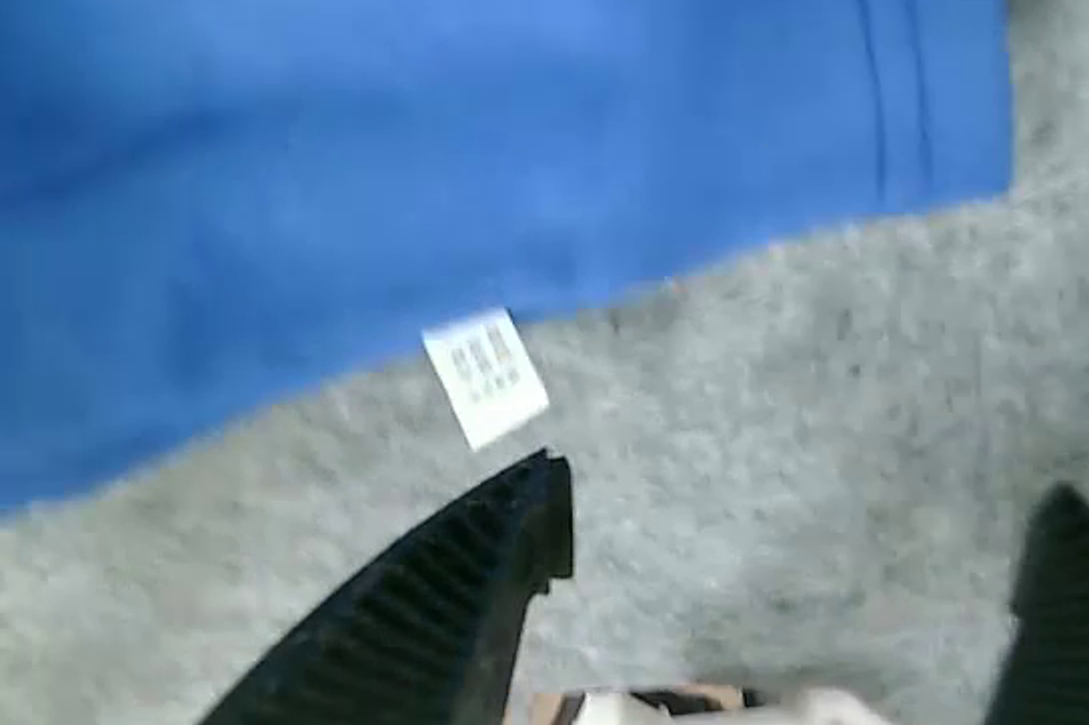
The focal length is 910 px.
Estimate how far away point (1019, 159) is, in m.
0.144
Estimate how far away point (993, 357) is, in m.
0.168
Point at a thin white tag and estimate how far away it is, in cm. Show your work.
Pixel: (487, 377)
Opposite edges: (446, 393), (528, 354)
Span in the image = √((528 − 446)² + (393 − 354)²) = 91 px
Actual span ≈ 1.8 cm
Distance = focal length × actual span / span in the image = 910 × 1.8 / 91 = 18.0 cm
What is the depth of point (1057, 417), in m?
0.177
